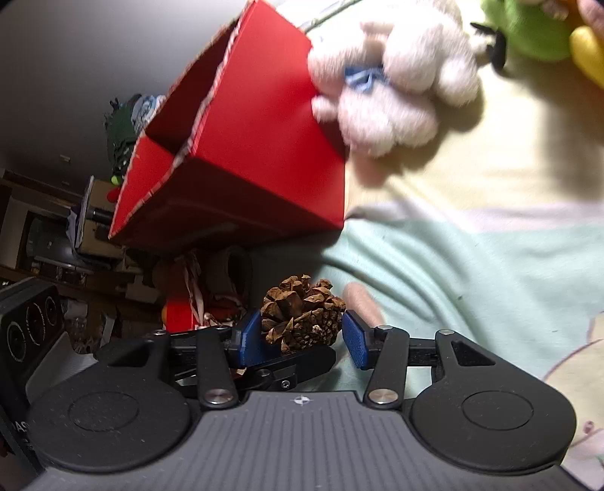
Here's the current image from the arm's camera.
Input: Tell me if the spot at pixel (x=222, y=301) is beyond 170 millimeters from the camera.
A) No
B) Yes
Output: B) Yes
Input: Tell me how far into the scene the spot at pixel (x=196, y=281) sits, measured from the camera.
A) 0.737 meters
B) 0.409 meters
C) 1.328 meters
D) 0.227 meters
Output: D) 0.227 meters
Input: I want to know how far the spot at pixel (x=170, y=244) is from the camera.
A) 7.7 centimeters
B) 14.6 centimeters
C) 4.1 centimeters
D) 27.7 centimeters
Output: D) 27.7 centimeters
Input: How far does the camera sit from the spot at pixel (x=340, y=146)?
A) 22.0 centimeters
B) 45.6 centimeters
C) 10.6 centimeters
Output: A) 22.0 centimeters
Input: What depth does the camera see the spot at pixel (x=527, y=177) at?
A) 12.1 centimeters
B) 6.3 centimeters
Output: A) 12.1 centimeters
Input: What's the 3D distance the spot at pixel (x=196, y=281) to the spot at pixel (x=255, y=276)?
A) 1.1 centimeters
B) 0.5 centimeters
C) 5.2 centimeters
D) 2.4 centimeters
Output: C) 5.2 centimeters
